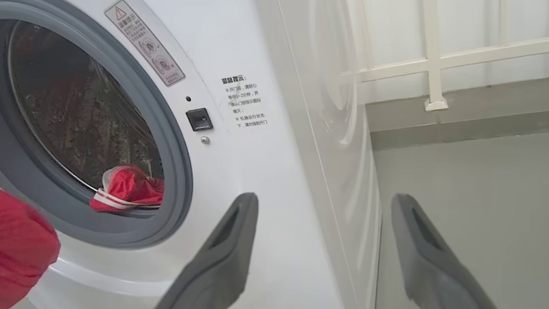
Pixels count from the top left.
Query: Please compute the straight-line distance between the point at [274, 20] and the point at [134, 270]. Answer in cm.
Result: 40.9
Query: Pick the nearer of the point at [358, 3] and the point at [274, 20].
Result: point at [274, 20]
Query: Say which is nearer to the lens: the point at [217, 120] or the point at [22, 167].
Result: point at [217, 120]
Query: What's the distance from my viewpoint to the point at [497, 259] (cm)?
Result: 59.2
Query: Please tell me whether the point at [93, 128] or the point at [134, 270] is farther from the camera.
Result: point at [93, 128]
